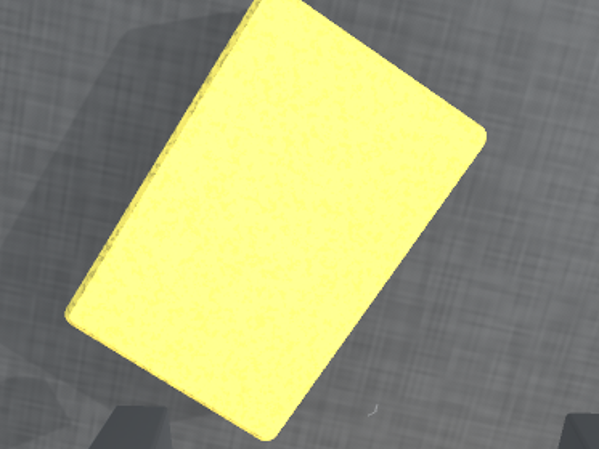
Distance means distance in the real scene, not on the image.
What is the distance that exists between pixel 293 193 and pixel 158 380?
0.264 ft

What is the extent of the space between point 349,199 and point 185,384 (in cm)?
6.6

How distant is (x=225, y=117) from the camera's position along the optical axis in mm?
147

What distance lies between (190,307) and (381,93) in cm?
7.2

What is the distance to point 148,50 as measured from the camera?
17.1 centimetres

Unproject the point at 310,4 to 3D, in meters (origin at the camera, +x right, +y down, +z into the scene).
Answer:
(0.003, -0.061, 0.168)

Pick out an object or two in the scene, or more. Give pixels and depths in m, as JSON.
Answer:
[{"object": "sponge", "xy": [273, 215], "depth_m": 0.151}]

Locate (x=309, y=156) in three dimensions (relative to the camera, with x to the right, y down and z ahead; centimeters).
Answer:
(0.2, -1.7, 14.8)

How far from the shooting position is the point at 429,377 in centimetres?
18.5

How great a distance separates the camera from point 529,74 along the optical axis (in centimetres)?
17.0

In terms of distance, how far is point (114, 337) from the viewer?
0.516 feet

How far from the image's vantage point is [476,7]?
0.167 m

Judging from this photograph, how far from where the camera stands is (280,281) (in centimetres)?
15.4

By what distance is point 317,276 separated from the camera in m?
0.153
